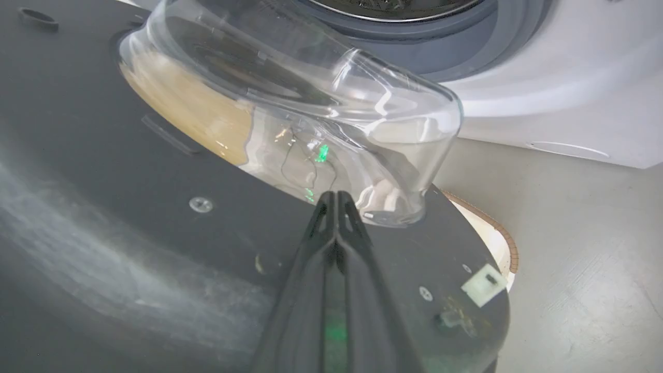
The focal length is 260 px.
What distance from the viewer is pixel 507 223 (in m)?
0.525

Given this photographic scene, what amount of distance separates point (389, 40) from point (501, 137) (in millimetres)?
291

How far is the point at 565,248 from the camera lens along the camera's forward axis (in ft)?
1.507

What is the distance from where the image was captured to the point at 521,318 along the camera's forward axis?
0.492 metres

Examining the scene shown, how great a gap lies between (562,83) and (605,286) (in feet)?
1.390

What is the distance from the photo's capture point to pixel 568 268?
453mm

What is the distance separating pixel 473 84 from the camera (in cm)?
30.1

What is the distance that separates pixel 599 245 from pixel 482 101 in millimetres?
366

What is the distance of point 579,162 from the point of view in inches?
17.95

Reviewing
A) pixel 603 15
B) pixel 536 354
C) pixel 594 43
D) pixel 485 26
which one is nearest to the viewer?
pixel 603 15

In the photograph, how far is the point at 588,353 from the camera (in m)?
0.418

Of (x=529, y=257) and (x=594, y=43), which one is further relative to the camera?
(x=529, y=257)

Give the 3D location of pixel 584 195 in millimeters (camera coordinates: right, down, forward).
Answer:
(465, 20, 447)

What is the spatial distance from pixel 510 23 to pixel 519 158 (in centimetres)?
42.7

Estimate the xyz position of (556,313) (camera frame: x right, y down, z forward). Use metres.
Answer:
(0.424, 0.244, 0.456)

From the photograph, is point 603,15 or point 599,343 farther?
point 599,343

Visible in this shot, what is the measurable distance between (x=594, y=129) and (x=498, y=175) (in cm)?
25.4

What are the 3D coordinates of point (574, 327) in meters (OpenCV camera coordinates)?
(0.444, 0.261, 0.437)

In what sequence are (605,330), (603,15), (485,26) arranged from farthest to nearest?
(605,330) > (485,26) > (603,15)

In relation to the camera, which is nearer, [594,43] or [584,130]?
[594,43]

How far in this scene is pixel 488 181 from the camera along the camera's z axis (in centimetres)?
55.6

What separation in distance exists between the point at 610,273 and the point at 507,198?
0.666 feet

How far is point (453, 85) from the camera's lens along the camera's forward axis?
318 millimetres
